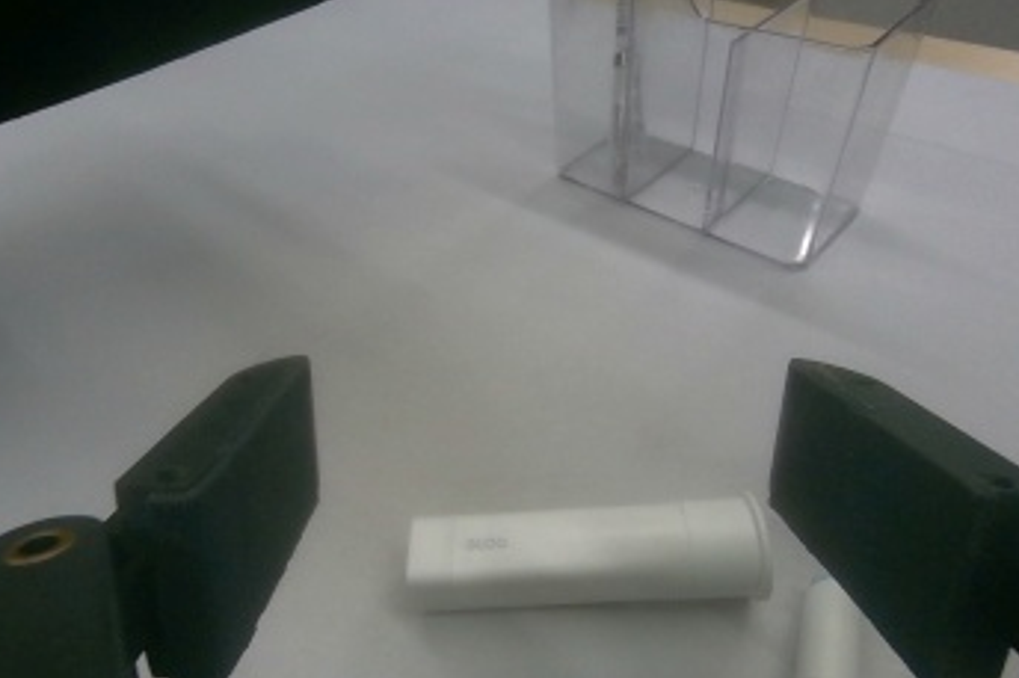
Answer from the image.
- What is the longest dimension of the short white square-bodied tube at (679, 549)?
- 86 millimeters.
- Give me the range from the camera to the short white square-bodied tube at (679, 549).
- Close to 154 millimeters.
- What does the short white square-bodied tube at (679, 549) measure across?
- 22 millimeters, roughly.
